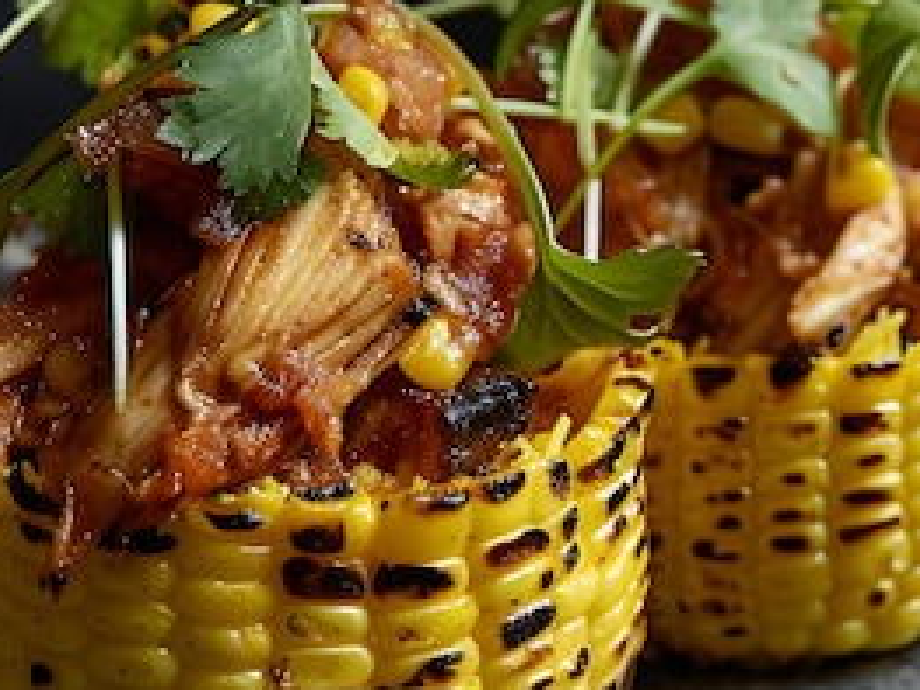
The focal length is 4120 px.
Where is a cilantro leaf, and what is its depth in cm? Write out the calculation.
Location: (250, 103)
Endpoints: (246, 211), (253, 8)
Size in pixels = √((253 − 246)² + (211 − 8)²) = 203 px
Physical size ≈ 1.4 cm
Depth = focal length × physical size / size in pixels = 4120 × 1.4 / 203 = 28.4 cm
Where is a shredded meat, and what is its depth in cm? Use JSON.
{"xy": [243, 323], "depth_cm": 29.0}
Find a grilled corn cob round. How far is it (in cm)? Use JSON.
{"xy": [313, 639], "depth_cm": 28.8}
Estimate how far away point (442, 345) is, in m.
0.29
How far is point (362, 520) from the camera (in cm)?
28.6
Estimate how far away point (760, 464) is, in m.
0.32
